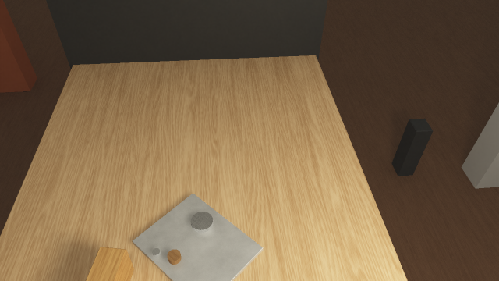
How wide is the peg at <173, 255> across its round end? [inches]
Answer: 1.0
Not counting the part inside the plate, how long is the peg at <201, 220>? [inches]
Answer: 0.4
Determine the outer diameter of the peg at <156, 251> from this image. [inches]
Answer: 0.6
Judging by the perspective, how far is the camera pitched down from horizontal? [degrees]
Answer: 44
